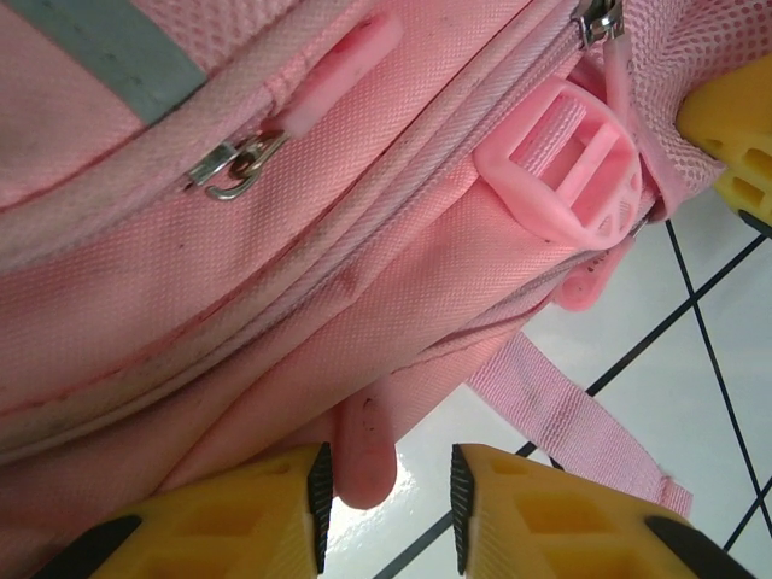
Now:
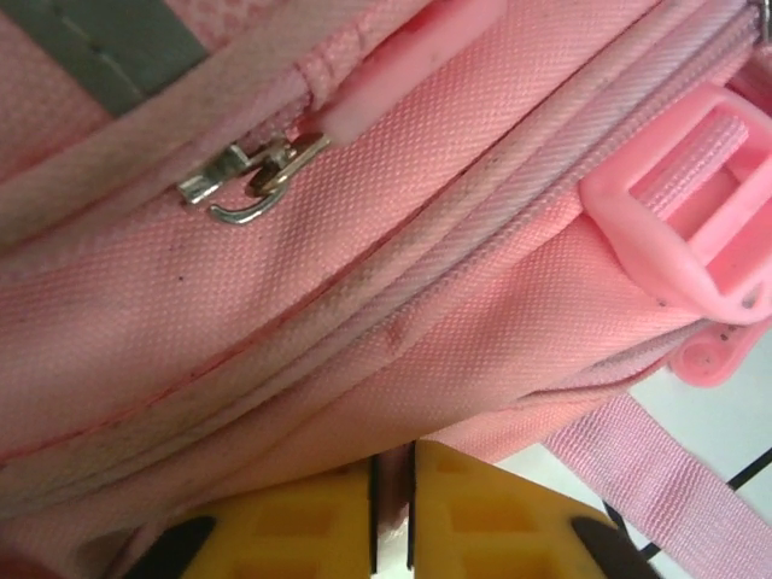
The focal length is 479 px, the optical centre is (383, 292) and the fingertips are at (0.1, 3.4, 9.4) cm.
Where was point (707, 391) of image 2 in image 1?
[582, 314]
